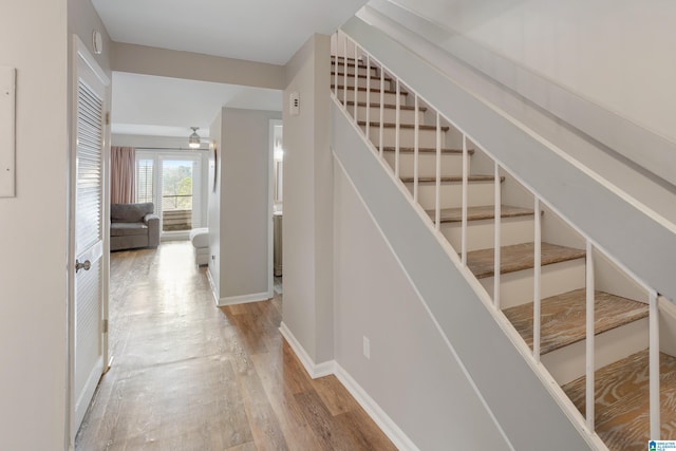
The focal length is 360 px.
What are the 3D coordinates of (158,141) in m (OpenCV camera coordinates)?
(-4.08, -1.92, 8.28)

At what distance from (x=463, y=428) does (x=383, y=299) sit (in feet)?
2.33

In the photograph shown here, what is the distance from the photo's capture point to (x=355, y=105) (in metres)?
2.25

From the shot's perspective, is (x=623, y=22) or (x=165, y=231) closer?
(x=623, y=22)

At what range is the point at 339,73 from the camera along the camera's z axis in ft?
10.4

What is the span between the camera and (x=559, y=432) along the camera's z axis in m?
1.07

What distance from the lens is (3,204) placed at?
1.57 meters

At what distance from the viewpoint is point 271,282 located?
170 inches

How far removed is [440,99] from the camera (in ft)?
4.89

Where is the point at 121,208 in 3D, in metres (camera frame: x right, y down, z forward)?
(-4.49, -0.35, 7.57)

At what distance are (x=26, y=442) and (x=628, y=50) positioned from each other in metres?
3.26

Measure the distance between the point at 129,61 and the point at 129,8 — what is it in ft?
1.94

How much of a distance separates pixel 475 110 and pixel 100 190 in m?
2.31

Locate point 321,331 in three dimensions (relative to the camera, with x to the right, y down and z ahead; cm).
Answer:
(-12, 75, 257)

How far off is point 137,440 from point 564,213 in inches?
87.5

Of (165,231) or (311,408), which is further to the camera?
(165,231)

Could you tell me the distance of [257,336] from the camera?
322 centimetres

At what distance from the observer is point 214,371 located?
261cm

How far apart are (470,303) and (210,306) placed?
328cm

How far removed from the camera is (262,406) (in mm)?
2201

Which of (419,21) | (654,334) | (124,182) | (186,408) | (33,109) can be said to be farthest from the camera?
(124,182)

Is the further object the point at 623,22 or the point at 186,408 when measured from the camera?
the point at 186,408

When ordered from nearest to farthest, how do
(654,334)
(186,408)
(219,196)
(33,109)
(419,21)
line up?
(654,334), (33,109), (186,408), (419,21), (219,196)
